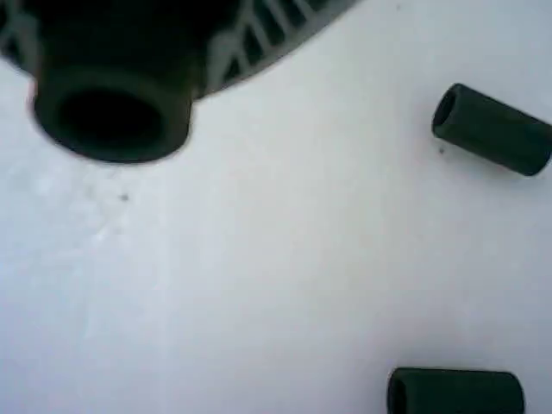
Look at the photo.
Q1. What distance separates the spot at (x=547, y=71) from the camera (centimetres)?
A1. 23.7 centimetres.

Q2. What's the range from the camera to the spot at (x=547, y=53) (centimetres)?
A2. 23.5 centimetres.

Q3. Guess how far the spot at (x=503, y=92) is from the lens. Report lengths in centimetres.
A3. 24.2 centimetres.

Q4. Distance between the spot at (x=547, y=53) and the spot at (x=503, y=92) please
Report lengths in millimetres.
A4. 33 millimetres.

